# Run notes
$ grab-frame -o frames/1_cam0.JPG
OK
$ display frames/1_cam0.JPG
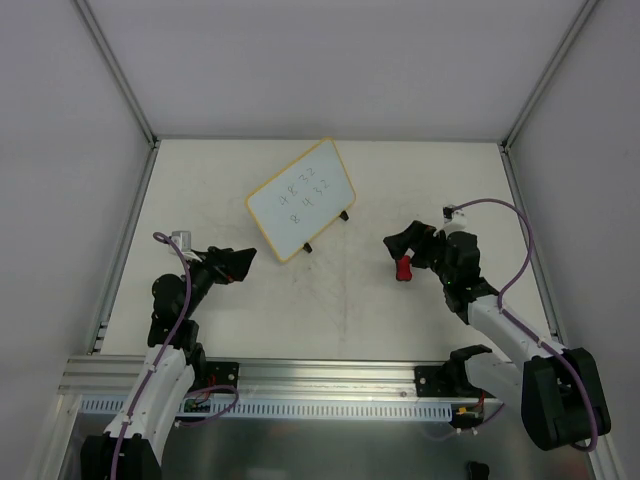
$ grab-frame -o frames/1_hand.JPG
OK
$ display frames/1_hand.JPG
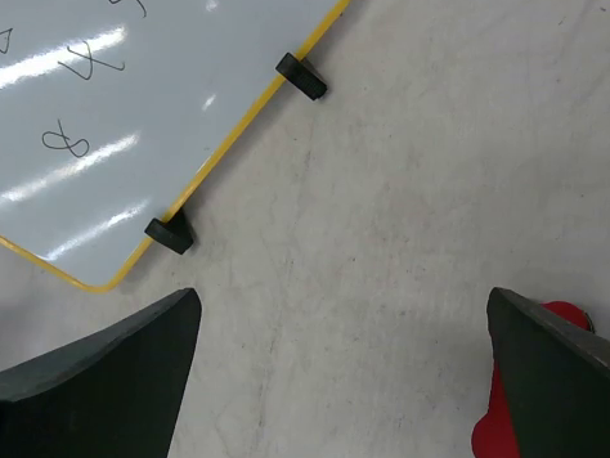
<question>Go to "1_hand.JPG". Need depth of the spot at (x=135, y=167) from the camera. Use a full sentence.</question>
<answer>Measured from the camera, the spot at (x=135, y=167) is 35.2 cm away.</answer>
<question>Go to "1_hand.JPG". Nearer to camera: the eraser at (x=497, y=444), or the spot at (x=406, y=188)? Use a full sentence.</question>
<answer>Of the eraser at (x=497, y=444) and the spot at (x=406, y=188), the camera is closer to the eraser at (x=497, y=444).</answer>
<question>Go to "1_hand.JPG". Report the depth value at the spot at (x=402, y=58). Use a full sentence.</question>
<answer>The spot at (x=402, y=58) has a depth from the camera of 29.7 cm.</answer>
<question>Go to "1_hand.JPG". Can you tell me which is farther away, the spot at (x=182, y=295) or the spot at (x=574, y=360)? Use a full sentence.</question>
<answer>Out of the spot at (x=182, y=295) and the spot at (x=574, y=360), the one further from the camera is the spot at (x=182, y=295).</answer>
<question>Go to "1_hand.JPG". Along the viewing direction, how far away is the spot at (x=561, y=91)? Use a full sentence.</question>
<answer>Measured from the camera, the spot at (x=561, y=91) is 22.9 cm away.</answer>
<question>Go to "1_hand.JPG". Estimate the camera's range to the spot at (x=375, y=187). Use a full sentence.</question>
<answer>As far as I can tell, the spot at (x=375, y=187) is 28.5 cm from the camera.</answer>
